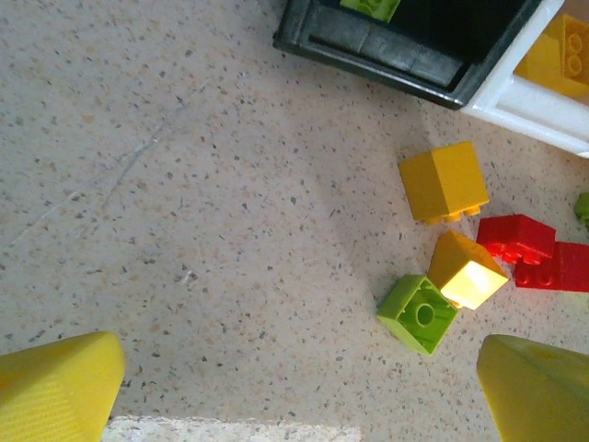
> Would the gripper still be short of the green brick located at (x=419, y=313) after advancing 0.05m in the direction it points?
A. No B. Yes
B
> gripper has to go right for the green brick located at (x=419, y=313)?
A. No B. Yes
B
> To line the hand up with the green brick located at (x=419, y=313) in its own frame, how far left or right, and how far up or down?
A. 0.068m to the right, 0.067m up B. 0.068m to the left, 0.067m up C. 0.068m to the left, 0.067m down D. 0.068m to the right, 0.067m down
D
